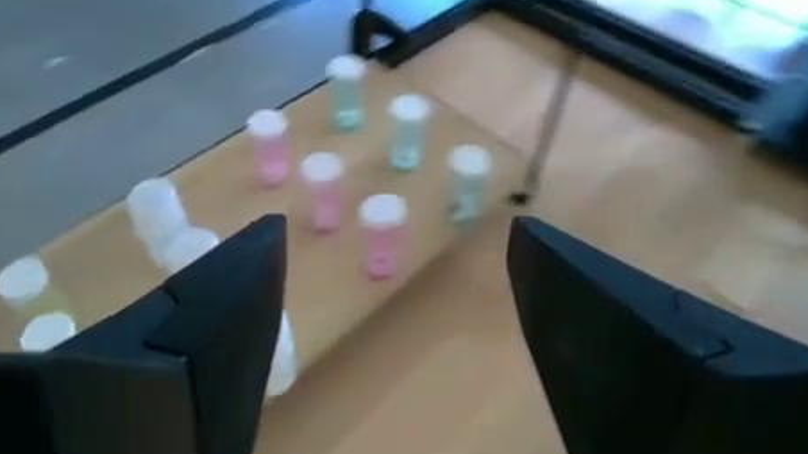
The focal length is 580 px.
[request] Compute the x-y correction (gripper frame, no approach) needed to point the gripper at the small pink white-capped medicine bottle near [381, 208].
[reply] Move the gripper 0.012 m right and 0.102 m down.
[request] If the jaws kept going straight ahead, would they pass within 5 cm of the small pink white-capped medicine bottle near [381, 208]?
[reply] No.
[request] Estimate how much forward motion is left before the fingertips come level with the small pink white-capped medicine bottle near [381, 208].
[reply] Still 0.232 m.
